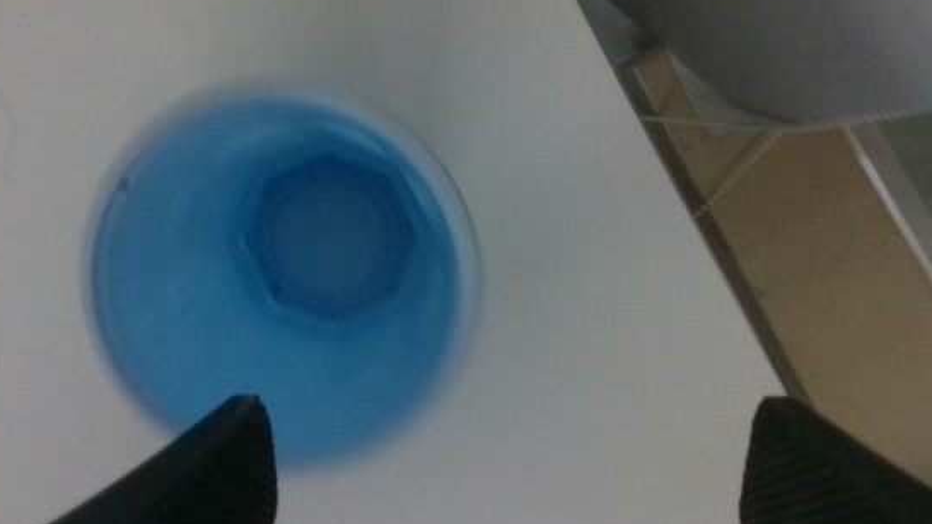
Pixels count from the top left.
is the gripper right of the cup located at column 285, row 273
Yes.
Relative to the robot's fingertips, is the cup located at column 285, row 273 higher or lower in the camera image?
Higher.
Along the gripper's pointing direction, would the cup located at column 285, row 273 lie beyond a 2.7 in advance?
Yes.
